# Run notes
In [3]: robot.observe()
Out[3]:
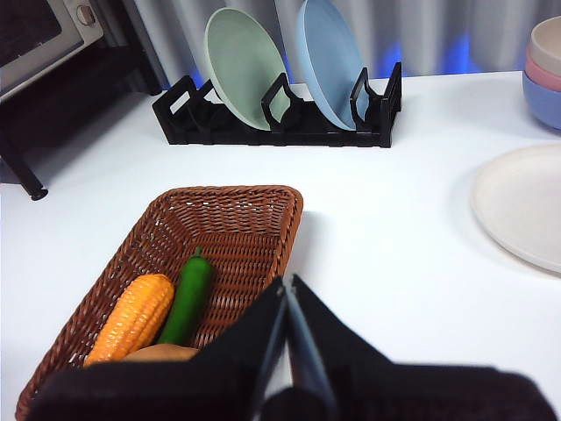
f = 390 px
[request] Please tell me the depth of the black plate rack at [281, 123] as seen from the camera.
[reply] 661 millimeters.
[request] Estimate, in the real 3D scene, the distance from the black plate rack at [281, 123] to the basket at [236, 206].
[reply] 236 millimeters.
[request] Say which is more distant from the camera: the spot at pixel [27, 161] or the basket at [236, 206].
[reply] The spot at pixel [27, 161].
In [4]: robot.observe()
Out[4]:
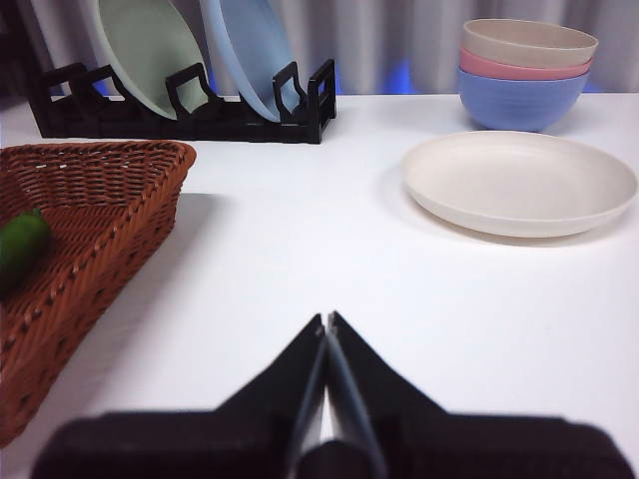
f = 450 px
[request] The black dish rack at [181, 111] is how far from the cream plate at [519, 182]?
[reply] 428 millimeters.
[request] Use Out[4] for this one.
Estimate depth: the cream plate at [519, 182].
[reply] 446 millimeters.
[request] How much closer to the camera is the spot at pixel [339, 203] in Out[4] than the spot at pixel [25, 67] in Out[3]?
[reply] 271 millimeters.
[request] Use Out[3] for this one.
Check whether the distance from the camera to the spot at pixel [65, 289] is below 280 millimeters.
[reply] Nope.
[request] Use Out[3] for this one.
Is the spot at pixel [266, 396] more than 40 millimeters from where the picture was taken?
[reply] Yep.
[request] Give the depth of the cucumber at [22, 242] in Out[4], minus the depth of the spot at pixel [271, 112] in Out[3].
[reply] -358 millimeters.
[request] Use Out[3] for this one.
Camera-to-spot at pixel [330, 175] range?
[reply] 571 millimeters.
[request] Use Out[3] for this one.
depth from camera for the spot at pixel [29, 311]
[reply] 482 millimeters.
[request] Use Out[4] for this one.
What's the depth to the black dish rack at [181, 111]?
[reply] 599 millimeters.
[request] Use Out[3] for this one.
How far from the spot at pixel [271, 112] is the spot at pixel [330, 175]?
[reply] 180 millimeters.
